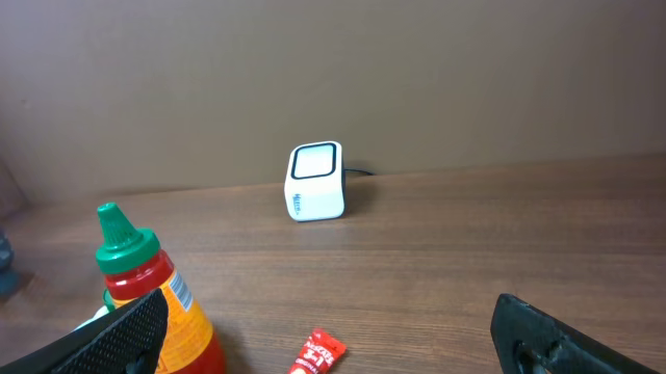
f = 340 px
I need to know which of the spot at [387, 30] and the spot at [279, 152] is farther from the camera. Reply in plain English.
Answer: My answer is the spot at [279, 152].
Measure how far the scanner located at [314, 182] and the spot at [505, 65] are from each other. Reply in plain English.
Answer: My estimate is 338 mm.
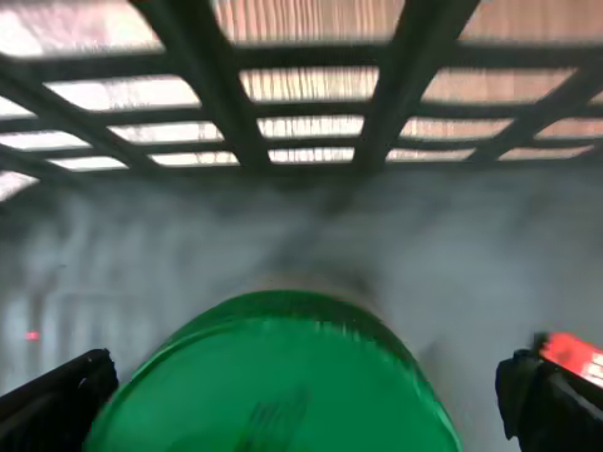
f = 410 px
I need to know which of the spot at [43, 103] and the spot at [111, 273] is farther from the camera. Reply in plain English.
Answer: My answer is the spot at [111, 273].
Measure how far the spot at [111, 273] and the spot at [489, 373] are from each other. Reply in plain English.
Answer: My estimate is 144 mm.
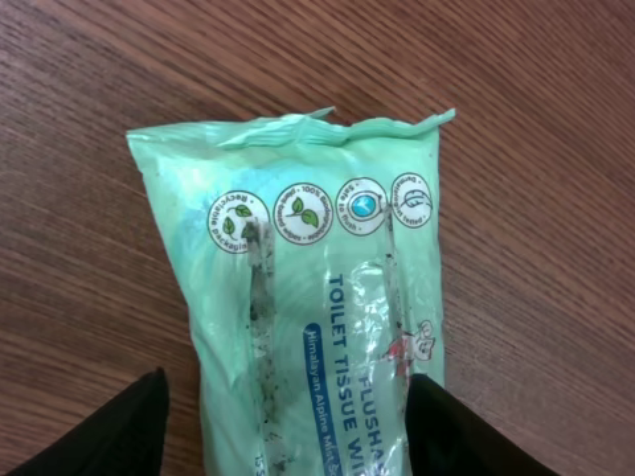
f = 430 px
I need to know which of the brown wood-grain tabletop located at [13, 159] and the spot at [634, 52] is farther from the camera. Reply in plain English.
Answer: My answer is the spot at [634, 52].
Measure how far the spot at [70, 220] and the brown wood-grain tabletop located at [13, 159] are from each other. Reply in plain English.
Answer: My estimate is 20 mm.
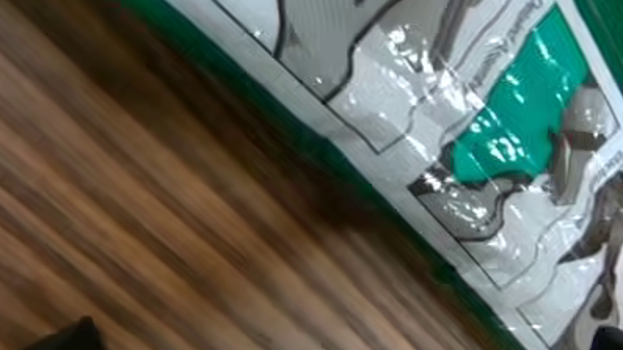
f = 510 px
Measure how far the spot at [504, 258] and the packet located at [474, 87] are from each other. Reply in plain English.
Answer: My estimate is 40 mm.
